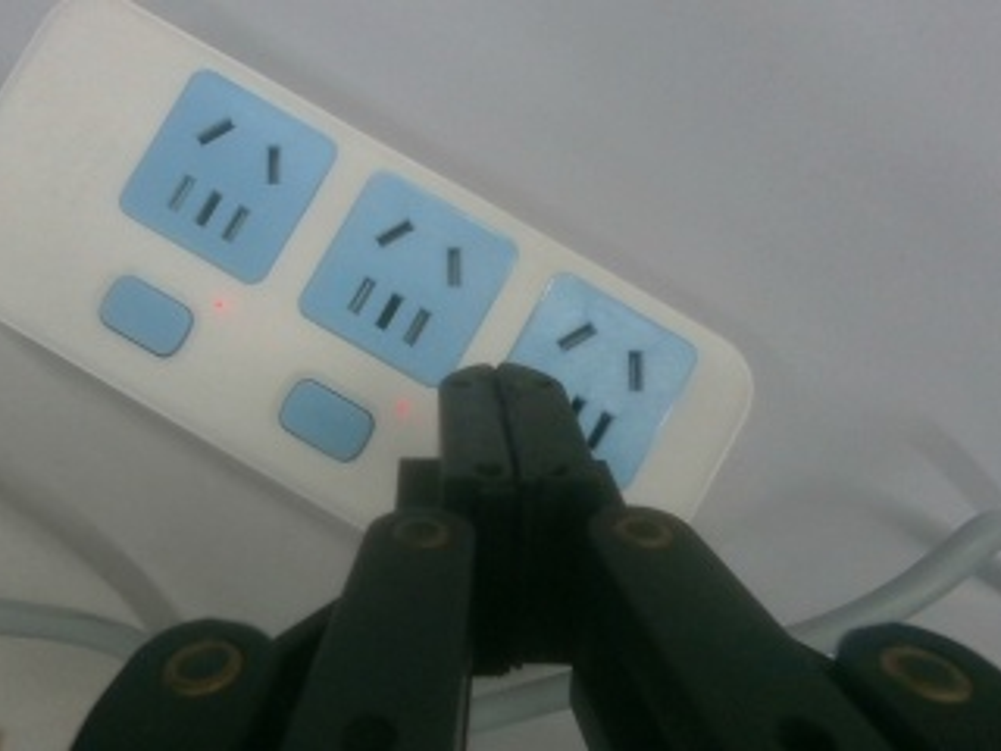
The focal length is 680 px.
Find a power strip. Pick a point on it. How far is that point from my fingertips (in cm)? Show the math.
Where the fingertips would meet: at (487, 415), depth ≈ 11.2 cm
Power strip: at (173, 223), depth ≈ 13.6 cm
Ahead = object depth - fingertip depth = 13.6 - 11.2 = 2.4 cm
Right of the fingertips ≈ -6.1 cm
Down from the fingertips ≈ -3.7 cm
Distance = √(ahead² + right² + down²) = √(2.4² + (-6.1)² + (-3.7)²) = 7.5 cm
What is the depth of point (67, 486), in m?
0.162
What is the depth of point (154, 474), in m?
0.163
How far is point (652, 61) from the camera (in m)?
0.170
